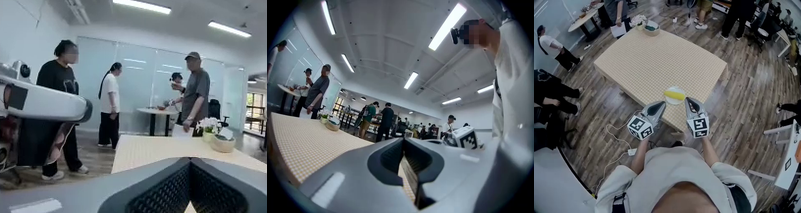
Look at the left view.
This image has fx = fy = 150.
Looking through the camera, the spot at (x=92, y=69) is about 3.83 m away.
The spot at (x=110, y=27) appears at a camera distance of 3.71 m.
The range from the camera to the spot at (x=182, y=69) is 3.80 m.
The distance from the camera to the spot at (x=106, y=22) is 3.68 m.
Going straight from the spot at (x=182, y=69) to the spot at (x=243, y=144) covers 2.56 m.
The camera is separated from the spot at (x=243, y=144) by 2.91 m.
